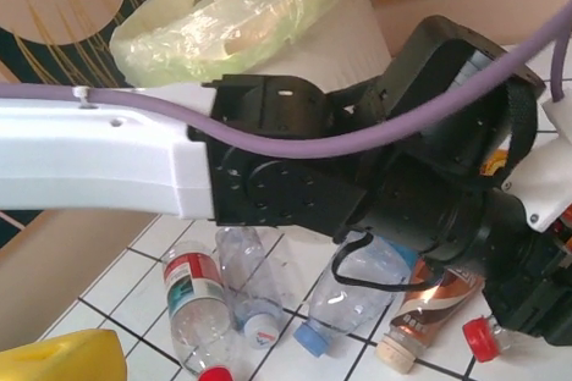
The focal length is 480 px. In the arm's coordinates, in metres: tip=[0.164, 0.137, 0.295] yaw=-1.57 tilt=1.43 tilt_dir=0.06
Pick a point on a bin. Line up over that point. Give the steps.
Bin: at (262, 10)
Where the gripper would land: below the image
Offset right in the image ≈ -0.079 m
Offset up in the image ≈ 0.336 m
Image right, in the arm's axes = (cos(yaw), sin(yaw)) = (cos(-1.57), sin(-1.57)) = (0.001, -1.000)
Image up, in the arm's axes = (-sin(yaw), cos(yaw)) = (1.000, 0.001)
Move = offset right · image right + offset up · image up = -0.079 · (0.001, -1.000) + 0.336 · (1.000, 0.001) = (0.336, 0.079) m
New position = tip + move = (0.164, 0.137) + (0.336, 0.079) = (0.500, 0.216) m
Distance to move = √(0.336² + 0.079²) = 0.345 m
Lined up before the move (within 0.02 m)? 0.345 ≥ 0.02, so no
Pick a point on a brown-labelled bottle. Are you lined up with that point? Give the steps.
Brown-labelled bottle: at (425, 304)
Where the gripper would land: below the image
Offset right in the image ≈ -0.045 m
Offset up in the image ≈ 0.208 m
Image right, in the arm's axes = (cos(yaw), sin(yaw)) = (cos(-1.57), sin(-1.57)) = (0.001, -1.000)
Image up, in the arm's axes = (-sin(yaw), cos(yaw)) = (1.000, 0.001)
Move = offset right · image right + offset up · image up = -0.045 · (0.001, -1.000) + 0.208 · (1.000, 0.001) = (0.208, 0.045) m
New position = tip + move = (0.164, 0.137) + (0.208, 0.045) = (0.372, 0.182) m
Distance to move = √(0.208² + 0.045²) = 0.213 m
Lined up (within 0.02 m)? 0.213 ≥ 0.02, so no
